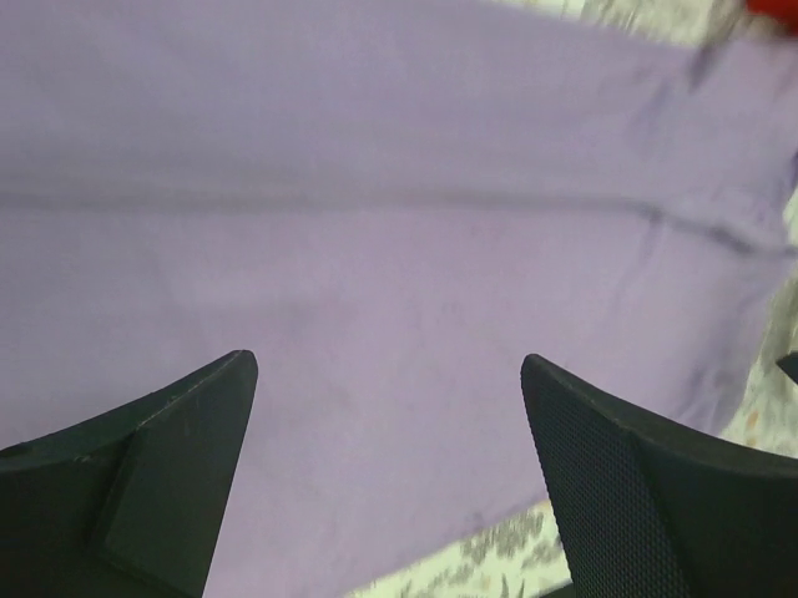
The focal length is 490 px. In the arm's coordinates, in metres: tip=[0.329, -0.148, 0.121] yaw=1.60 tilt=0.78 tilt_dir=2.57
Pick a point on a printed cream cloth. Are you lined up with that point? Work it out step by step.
Printed cream cloth: at (514, 560)
Spot straight below the gripper: (278, 290)
Error right in the picture ≈ 0.176 m
Error up in the picture ≈ -0.238 m
Picture right, in the arm's axes = (cos(yaw), sin(yaw)) = (cos(1.60), sin(1.60)) = (-0.029, 1.000)
Picture up, in the arm's axes = (-sin(yaw), cos(yaw)) = (-1.000, -0.029)
Move = error right × picture right + error up × picture up = 0.176 × (-0.029, 1.000) + (-0.238) × (-1.000, -0.029) = (0.233, 0.183) m
Target = tip + move = (0.329, -0.148) + (0.233, 0.183) = (0.562, 0.035) m
Distance to move = √(0.233² + 0.183²) = 0.296 m
Lined up (within 0.02 m)? 0.296 ≥ 0.02, so no
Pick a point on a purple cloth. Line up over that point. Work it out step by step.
Purple cloth: at (394, 198)
Spot straight below the gripper: (278, 290)
Error right in the picture ≈ 0.064 m
Error up in the picture ≈ 0.043 m
Picture right, in the arm's axes = (cos(yaw), sin(yaw)) = (cos(1.60), sin(1.60)) = (-0.029, 1.000)
Picture up, in the arm's axes = (-sin(yaw), cos(yaw)) = (-1.000, -0.029)
Move = error right × picture right + error up × picture up = 0.064 × (-0.029, 1.000) + 0.043 × (-1.000, -0.029) = (-0.045, 0.063) m
Target = tip + move = (0.329, -0.148) + (-0.045, 0.063) = (0.284, -0.085) m
Distance to move = √((-0.045)² + 0.063²) = 0.077 m
Lined up before moving (within 0.02 m)? 0.077 ≥ 0.02, so no
